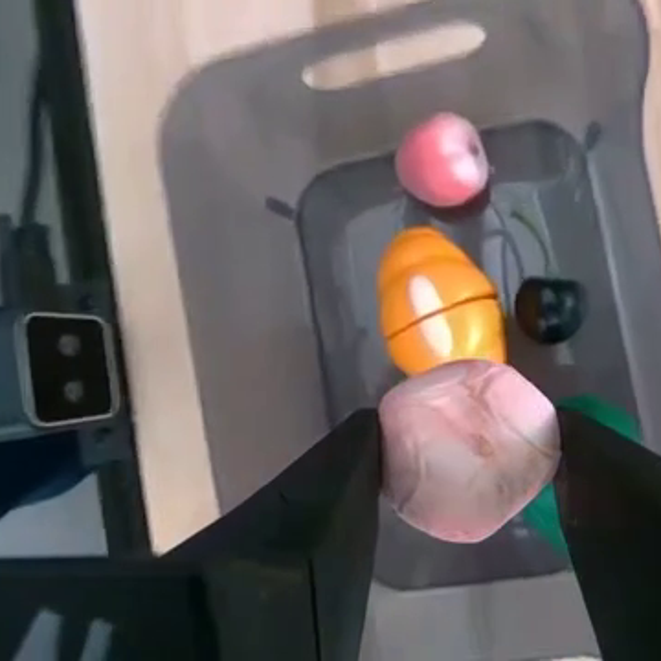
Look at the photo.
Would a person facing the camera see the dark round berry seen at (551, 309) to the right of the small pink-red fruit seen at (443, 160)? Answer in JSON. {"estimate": "no"}
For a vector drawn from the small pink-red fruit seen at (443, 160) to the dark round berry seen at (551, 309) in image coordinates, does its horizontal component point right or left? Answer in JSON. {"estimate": "right"}
